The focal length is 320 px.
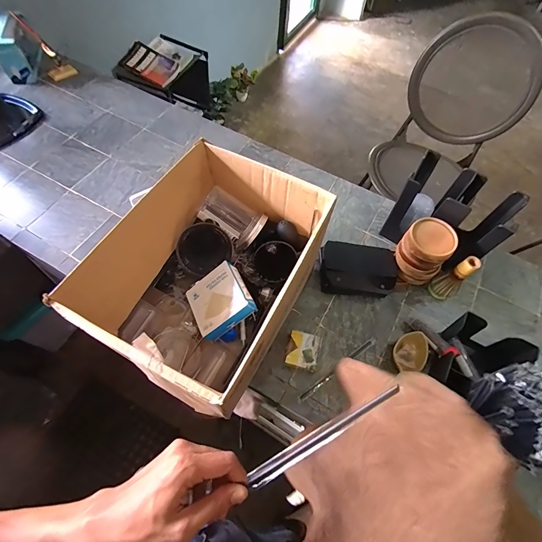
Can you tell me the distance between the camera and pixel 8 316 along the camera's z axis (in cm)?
125.9

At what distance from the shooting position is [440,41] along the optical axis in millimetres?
1202

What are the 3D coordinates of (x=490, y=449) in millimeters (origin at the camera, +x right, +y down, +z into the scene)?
(184, 150, 273)

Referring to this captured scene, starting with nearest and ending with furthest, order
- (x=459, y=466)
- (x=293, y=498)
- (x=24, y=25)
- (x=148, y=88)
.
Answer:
(x=459, y=466) < (x=293, y=498) < (x=24, y=25) < (x=148, y=88)

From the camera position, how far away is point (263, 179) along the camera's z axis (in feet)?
2.12

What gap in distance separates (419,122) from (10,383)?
2032 millimetres

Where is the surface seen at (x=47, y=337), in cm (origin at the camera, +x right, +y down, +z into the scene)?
(-100.7, 30.1, 146.4)

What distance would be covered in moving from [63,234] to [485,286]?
1.10 metres

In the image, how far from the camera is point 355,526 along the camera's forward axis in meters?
0.31

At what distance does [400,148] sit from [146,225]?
1.31 meters

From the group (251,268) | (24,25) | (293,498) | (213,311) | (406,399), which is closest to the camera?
(406,399)

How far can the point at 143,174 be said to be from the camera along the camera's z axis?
93.5 centimetres

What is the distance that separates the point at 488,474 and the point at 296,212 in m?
0.52

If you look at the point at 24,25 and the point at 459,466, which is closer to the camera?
the point at 459,466

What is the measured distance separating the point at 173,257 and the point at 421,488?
0.60 m

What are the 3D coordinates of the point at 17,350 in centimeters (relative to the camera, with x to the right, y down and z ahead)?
(-103.7, 32.3, 132.7)

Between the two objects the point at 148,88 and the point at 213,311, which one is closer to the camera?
the point at 213,311

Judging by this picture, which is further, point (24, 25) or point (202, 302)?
point (24, 25)

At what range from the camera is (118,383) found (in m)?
1.74

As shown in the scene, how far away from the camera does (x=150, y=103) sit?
3.684ft

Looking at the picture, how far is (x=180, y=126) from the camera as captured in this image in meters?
1.14

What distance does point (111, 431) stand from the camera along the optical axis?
4.323ft
